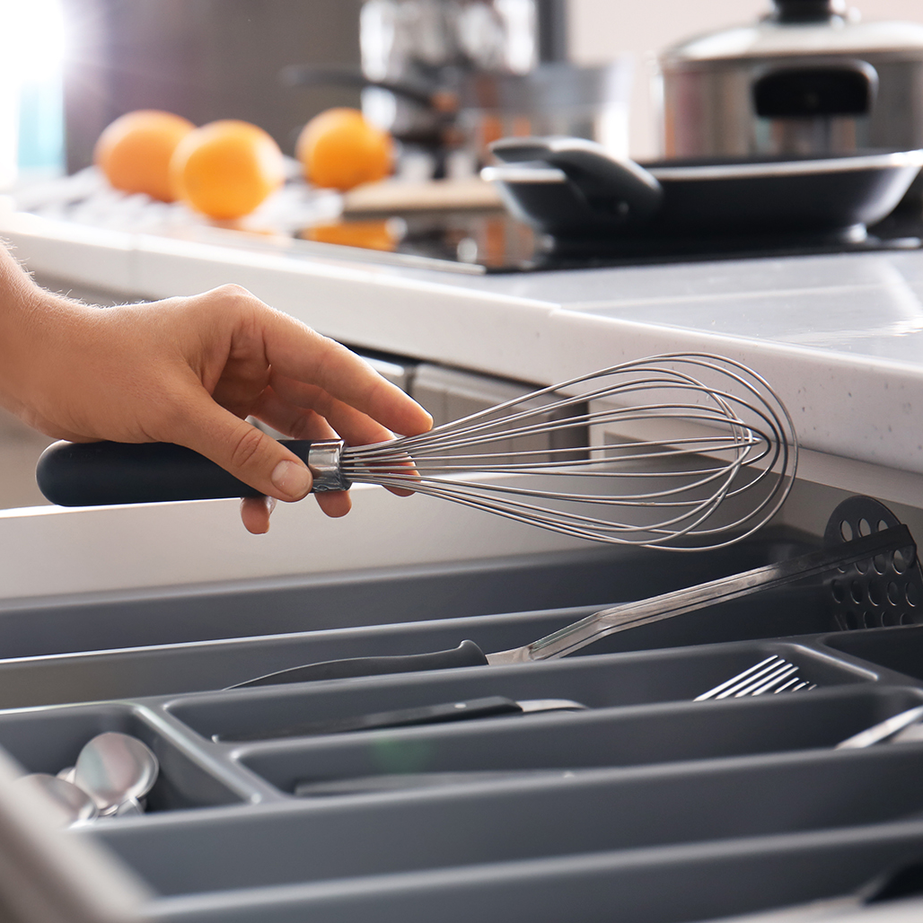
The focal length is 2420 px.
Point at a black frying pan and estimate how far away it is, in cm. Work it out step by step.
Pixel: (693, 190)
Edges: (483, 173), (904, 194)
Size in the image = √((904 - 483)² + (194 - 173)²) = 422 px
Real size ≈ 22.9 cm
Depth = focal length × real size / size in the image = 2420 × 22.9 / 422 = 131.3 cm
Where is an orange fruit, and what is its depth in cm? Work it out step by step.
Pixel: (226, 168)
Edges: (171, 178), (281, 159)
Size in the image = √((281 - 171)² + (178 - 159)²) = 112 px
Real size ≈ 8.9 cm
Depth = focal length × real size / size in the image = 2420 × 8.9 / 112 = 192.3 cm
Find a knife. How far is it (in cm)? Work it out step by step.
Pixel: (408, 718)
Edges: (213, 739), (584, 705)
Size in the image = √((584 - 213)² + (739 - 705)²) = 373 px
Real size ≈ 12.6 cm
Depth = focal length × real size / size in the image = 2420 × 12.6 / 373 = 81.7 cm
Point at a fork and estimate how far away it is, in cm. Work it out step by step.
Pixel: (760, 681)
Edges: (697, 698), (814, 683)
Size in the image = √((814 - 697)² + (698 - 683)²) = 118 px
Real size ≈ 4.2 cm
Depth = focal length × real size / size in the image = 2420 × 4.2 / 118 = 86.1 cm
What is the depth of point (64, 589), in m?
0.952
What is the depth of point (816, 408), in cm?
90.0
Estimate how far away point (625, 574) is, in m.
0.998
